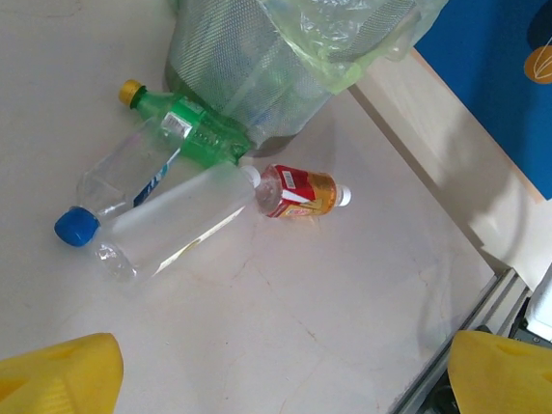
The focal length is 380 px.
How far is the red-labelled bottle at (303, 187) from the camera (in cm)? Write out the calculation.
Actual size ≈ 5.5 cm
Edge pixels: (303, 171), (303, 215)
Size in the image = 215 - 171 = 44 px
Distance from the camera = focal length × actual size / size in the image = 380 × 5.5 / 44 = 47.5 cm
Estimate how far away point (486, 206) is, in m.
0.734
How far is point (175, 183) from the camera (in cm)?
44.0
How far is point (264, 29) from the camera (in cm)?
38.7
